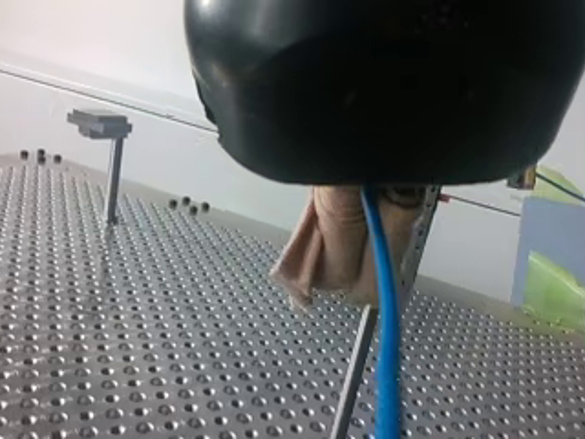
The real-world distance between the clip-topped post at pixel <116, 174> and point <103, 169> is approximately seventy-eight centimetres.
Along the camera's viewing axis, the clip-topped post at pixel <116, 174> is sixty-one centimetres out.
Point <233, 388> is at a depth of thirty-seven centimetres.
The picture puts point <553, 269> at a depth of sixty-four centimetres.
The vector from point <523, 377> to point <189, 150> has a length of ninety-five centimetres.
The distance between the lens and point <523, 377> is forty-five centimetres.
